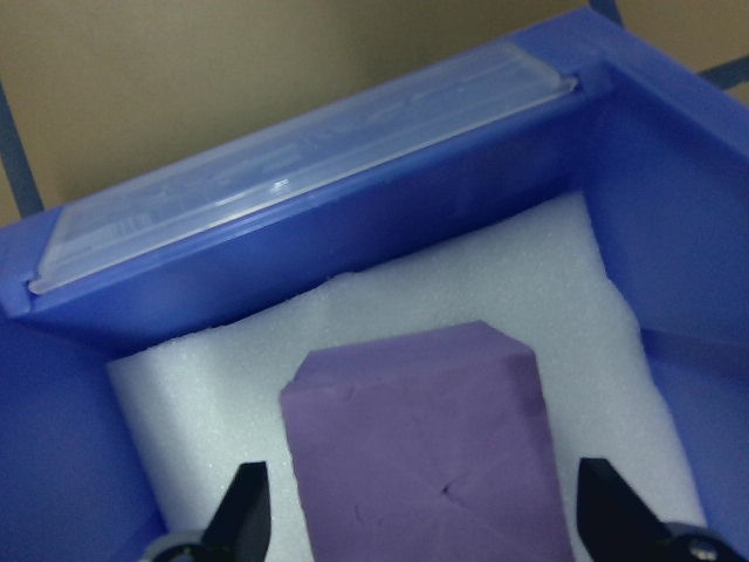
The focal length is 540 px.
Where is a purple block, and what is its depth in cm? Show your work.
Position in the image: (421, 451)
Endpoints: (297, 483), (550, 436)
Size in pixels = √((550 − 297)² + (483 − 436)²) = 257 px
Physical size ≈ 5.7 cm
Depth = focal length × physical size ÷ size in pixels = 540 × 5.7 ÷ 257 = 12.0 cm
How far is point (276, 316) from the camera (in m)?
0.180
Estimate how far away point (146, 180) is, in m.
0.162
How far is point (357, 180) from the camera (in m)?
0.144
